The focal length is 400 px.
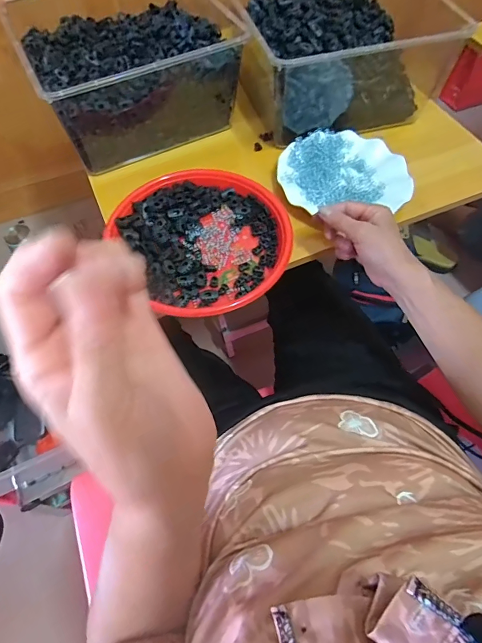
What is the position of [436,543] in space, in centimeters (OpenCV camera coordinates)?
(12.2, 13.9, 25.9)

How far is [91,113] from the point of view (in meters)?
0.537

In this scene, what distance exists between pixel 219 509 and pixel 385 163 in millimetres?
523

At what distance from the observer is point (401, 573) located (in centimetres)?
24.5

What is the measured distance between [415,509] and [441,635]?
0.103 metres

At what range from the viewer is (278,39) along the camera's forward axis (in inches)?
23.58

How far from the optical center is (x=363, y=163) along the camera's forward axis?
1.988 ft

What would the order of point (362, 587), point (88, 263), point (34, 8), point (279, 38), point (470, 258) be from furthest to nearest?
point (470, 258), point (34, 8), point (279, 38), point (362, 587), point (88, 263)

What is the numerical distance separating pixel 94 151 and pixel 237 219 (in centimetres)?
23.7

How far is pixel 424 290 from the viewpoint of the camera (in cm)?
43.7

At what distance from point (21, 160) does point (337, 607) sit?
127.7 centimetres

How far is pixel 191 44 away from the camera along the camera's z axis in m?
0.589

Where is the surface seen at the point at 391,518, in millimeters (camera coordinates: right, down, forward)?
(105, 138, 288)

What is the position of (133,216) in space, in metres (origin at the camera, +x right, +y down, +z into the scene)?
(-0.143, -0.140, 0.527)

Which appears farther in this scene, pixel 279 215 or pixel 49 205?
pixel 49 205

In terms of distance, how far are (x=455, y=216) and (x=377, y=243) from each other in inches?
29.51

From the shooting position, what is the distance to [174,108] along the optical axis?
0.582m

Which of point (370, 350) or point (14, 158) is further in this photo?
point (14, 158)

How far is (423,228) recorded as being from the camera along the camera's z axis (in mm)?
1129

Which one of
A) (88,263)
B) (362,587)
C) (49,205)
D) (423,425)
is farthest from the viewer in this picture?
(49,205)

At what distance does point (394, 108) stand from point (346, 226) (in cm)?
33.6

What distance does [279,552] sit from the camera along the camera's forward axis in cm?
27.9

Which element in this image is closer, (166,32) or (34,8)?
(166,32)
